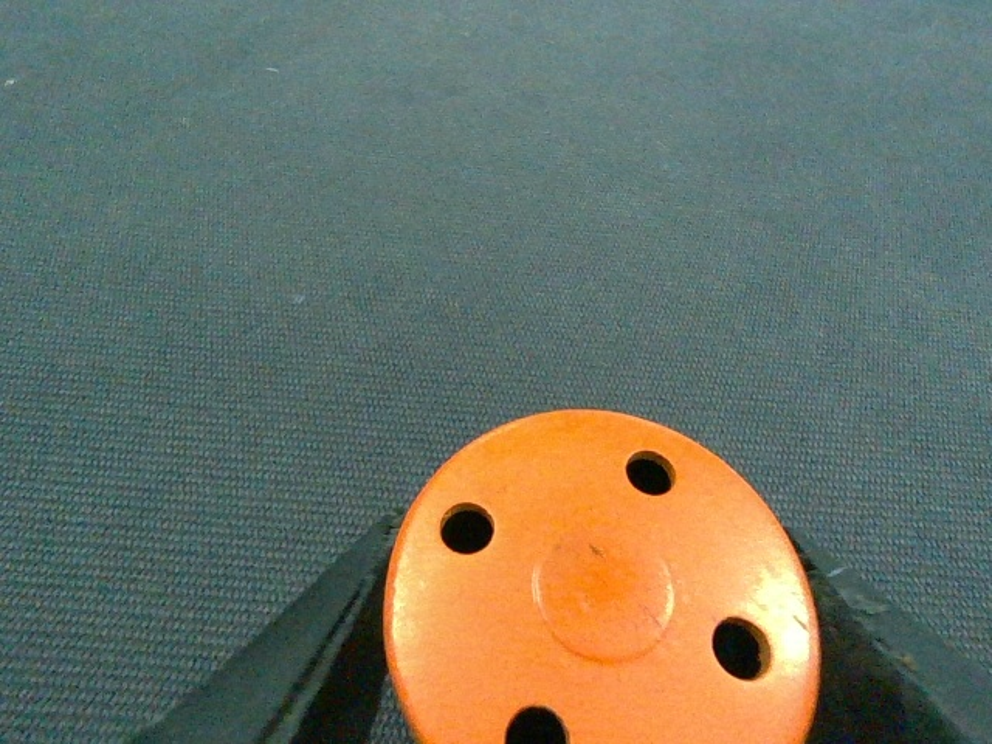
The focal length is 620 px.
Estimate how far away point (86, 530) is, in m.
0.132
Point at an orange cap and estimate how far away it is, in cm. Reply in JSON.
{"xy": [603, 586], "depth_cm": 7.2}
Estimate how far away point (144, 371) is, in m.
0.159
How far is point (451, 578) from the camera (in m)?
0.072
